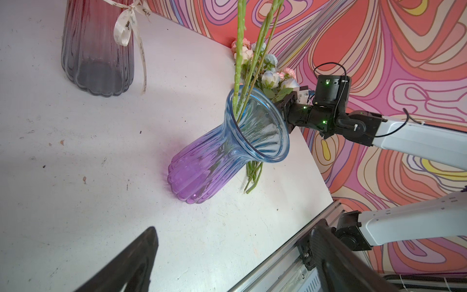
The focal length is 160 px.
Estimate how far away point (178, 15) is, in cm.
56.7
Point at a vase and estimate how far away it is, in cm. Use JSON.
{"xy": [208, 162], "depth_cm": 23.7}
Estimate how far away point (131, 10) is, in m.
0.22
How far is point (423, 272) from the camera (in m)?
0.56
